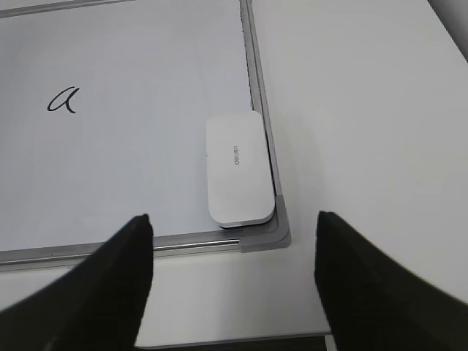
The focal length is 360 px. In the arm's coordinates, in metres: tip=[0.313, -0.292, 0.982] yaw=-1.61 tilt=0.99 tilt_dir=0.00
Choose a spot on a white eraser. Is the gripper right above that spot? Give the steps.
White eraser: pixel (238, 167)
Spot straight below the gripper: (247, 328)
Error right in the picture ≈ -0.003 m
Error up in the picture ≈ 0.142 m
Picture right, in the arm's axes = (cos(yaw), sin(yaw)) = (cos(-1.61), sin(-1.61)) = (-0.039, -0.999)
Picture up, in the arm's axes = (-sin(yaw), cos(yaw)) = (0.999, -0.039)
Move = error right × picture right + error up × picture up = -0.003 × (-0.039, -0.999) + 0.142 × (0.999, -0.039) = (0.142, -0.003) m
Goal = tip + move = (0.313, -0.292) + (0.142, -0.003) = (0.455, -0.295) m
Length of the move = √(0.142² + (-0.003)²) = 0.142 m
Lined up (within 0.02 m)? 0.142 ≥ 0.02, so no
